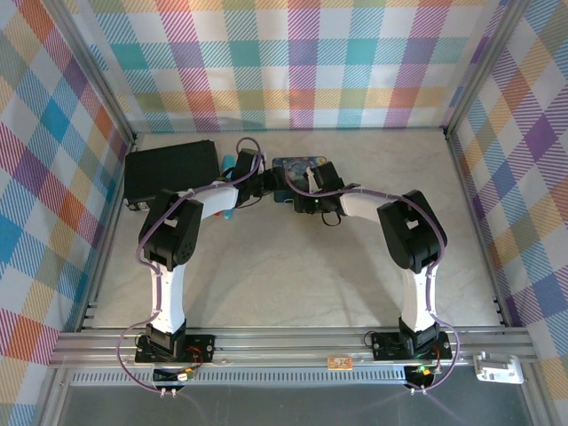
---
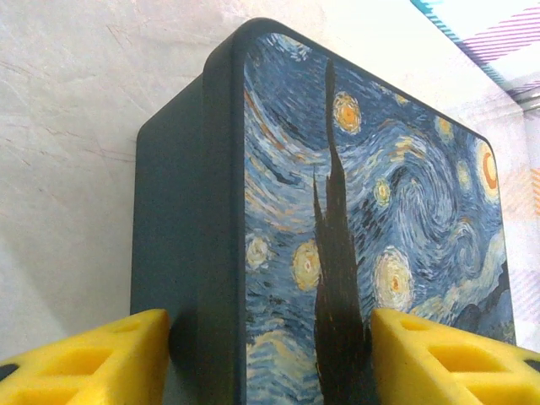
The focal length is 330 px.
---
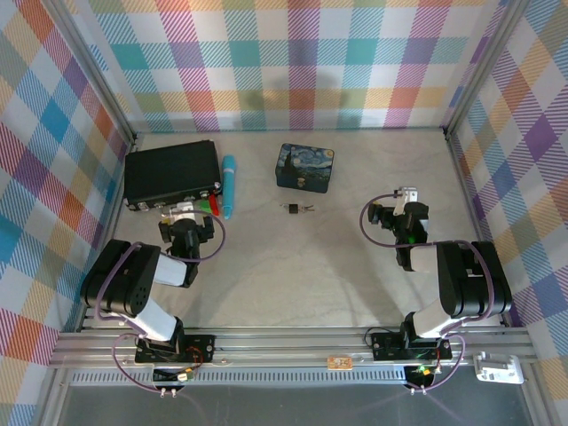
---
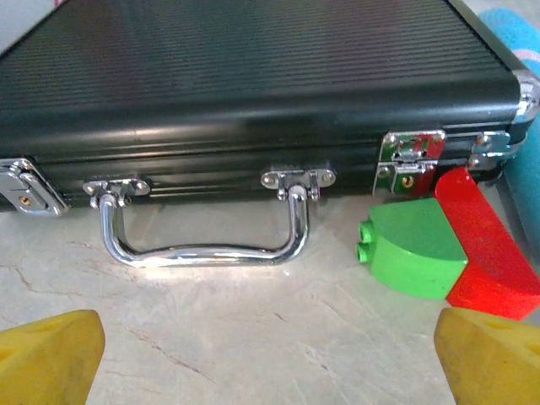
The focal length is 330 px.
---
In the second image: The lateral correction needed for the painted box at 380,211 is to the right.
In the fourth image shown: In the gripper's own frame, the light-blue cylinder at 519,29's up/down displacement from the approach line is 80 mm up.
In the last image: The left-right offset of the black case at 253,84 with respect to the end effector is 6 mm left.
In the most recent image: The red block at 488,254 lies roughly 88 mm from the fingertips.
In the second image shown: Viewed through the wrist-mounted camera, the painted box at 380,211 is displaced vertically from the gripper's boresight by 26 mm up.
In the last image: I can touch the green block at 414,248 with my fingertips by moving 57 mm right, 1 mm up and 38 mm forward.
